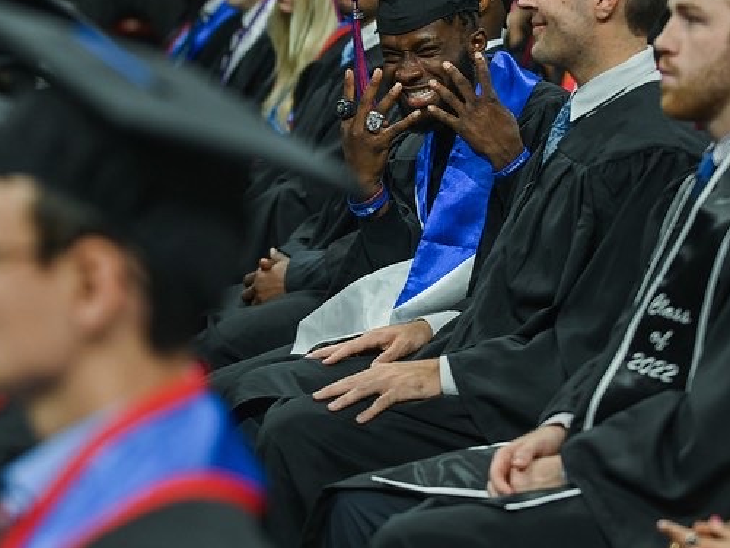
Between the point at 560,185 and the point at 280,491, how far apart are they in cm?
94

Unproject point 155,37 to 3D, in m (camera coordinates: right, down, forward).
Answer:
(-1.18, -1.33, 20.49)

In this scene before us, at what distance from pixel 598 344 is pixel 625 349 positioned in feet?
2.62

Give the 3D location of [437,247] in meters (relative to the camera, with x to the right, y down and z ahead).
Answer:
(0.18, -0.07, 9.26)

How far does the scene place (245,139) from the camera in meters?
3.60

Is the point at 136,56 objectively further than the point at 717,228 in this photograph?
No

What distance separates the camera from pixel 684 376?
681 centimetres

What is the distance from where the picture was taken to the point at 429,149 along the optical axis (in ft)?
31.8

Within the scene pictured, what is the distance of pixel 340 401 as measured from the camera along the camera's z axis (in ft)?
26.9

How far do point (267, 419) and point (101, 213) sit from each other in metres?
4.62

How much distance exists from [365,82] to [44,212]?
6898 millimetres

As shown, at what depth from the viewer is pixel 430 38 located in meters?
9.29

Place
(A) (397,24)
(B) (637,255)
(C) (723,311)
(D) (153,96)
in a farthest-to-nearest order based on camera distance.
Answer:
(A) (397,24), (B) (637,255), (C) (723,311), (D) (153,96)

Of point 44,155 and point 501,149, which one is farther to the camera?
point 501,149

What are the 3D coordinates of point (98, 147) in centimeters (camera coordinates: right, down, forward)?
(-28, -13, 377)

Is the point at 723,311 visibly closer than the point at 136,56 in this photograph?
No

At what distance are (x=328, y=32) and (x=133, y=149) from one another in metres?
10.1

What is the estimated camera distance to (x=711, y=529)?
5872 millimetres

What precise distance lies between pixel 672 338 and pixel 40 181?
10.4ft

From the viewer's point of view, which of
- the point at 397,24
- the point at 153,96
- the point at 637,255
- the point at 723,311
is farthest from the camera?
the point at 397,24

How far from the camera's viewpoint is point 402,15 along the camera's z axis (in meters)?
9.30

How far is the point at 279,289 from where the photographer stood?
1108 centimetres

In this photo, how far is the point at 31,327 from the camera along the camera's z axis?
3.81 metres
